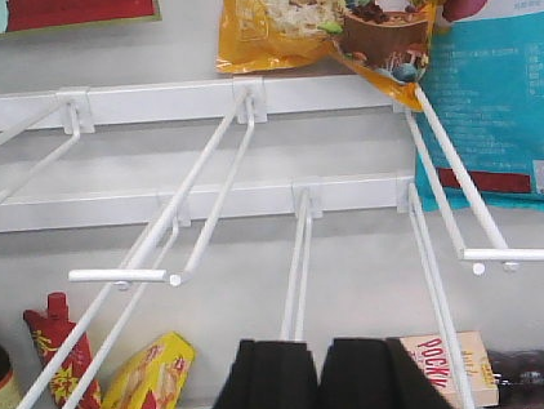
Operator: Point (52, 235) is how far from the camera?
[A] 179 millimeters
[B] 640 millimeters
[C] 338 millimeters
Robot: B
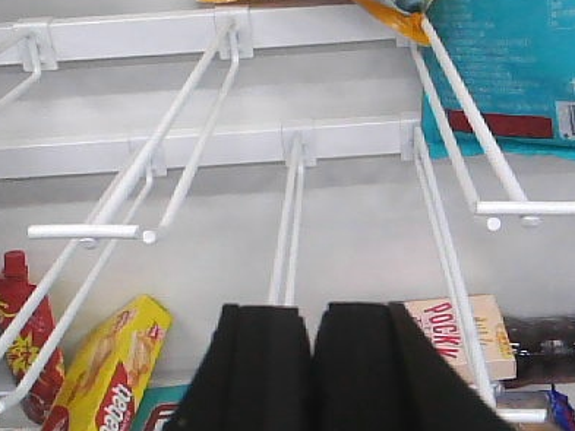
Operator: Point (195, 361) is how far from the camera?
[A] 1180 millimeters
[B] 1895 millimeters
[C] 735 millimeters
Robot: C
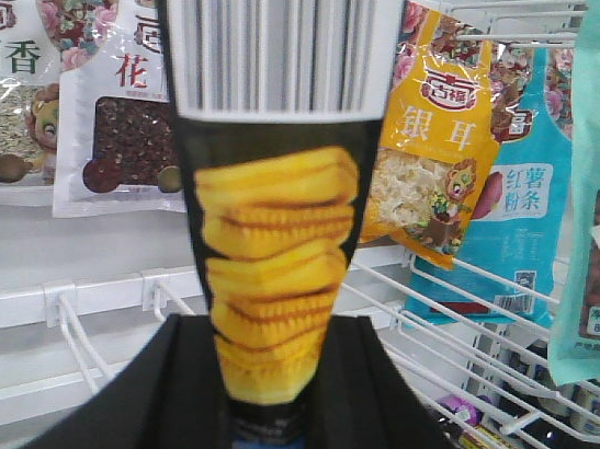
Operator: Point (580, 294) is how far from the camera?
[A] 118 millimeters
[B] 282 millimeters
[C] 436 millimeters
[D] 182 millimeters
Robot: B
